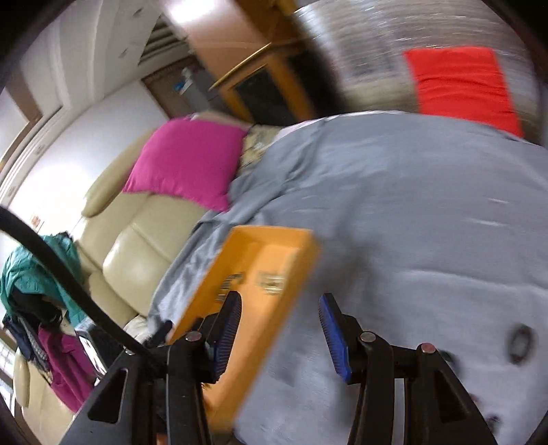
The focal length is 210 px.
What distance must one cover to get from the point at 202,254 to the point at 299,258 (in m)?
0.384

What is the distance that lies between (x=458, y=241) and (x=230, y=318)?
0.342 metres

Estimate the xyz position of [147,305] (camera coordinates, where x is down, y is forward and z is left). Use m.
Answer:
(0.221, 0.598, 0.448)

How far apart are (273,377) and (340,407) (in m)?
0.105

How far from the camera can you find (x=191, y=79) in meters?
2.988

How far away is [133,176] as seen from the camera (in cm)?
56.5

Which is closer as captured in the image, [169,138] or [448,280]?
[448,280]

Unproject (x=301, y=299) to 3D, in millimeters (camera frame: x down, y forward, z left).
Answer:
(91, 324, -38)

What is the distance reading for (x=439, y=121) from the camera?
1.329 feet

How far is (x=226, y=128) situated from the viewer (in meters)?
0.695

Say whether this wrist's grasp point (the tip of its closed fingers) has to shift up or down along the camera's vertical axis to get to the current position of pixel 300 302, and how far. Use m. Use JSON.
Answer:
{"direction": "down", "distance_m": 0.060}

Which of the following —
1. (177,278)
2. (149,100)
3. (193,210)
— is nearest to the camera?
(177,278)

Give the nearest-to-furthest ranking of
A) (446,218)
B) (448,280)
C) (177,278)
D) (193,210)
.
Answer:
1. (448,280)
2. (446,218)
3. (177,278)
4. (193,210)

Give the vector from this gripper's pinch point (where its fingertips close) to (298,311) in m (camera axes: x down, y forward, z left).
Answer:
(0.071, 0.182, -0.031)

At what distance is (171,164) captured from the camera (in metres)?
0.572

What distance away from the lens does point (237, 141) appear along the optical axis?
710 mm

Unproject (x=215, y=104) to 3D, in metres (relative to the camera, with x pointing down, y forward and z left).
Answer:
(-2.779, 3.487, 1.261)

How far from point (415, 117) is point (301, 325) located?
2.097ft

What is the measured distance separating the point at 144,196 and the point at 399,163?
0.848 metres

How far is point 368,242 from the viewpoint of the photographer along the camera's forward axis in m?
0.344

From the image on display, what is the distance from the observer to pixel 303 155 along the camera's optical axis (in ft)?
1.964

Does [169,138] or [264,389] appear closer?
[264,389]

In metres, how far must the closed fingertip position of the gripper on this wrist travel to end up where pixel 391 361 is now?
0.078

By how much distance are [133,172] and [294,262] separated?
2.074ft

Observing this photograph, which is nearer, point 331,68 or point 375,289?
point 375,289

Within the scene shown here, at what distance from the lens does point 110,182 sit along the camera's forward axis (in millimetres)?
603

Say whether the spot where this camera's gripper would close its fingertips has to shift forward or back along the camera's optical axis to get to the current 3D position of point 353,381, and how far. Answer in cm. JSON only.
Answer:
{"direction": "back", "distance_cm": 6.3}
